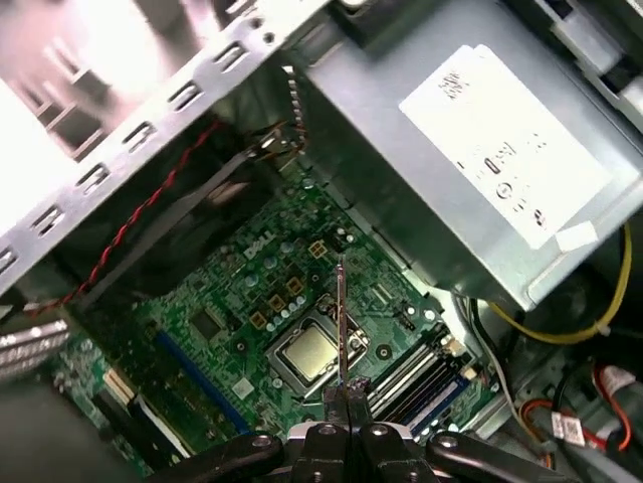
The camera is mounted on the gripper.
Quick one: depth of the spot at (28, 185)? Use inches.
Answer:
It's roughly 12.2 in from the lens.
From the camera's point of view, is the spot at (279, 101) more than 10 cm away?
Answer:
Yes
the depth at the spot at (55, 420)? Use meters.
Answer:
Roughly 0.275 m.
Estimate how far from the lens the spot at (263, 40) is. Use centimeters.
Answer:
I'd say 14.5 cm.
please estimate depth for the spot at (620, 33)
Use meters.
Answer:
Depth: 0.147 m.
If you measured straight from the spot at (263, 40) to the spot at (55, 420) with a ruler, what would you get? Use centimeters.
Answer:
Roughly 28.7 cm.
